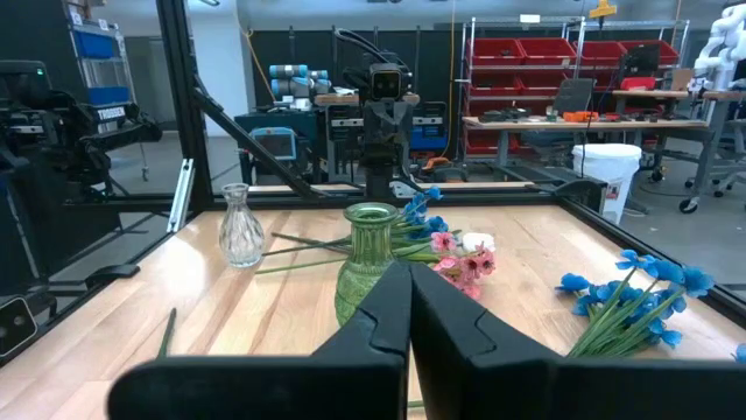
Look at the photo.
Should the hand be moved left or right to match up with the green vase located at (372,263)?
Left
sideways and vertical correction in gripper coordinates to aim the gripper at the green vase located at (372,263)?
Left by 13 millimetres, down by 104 millimetres
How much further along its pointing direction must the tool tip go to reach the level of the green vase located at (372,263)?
201 millimetres
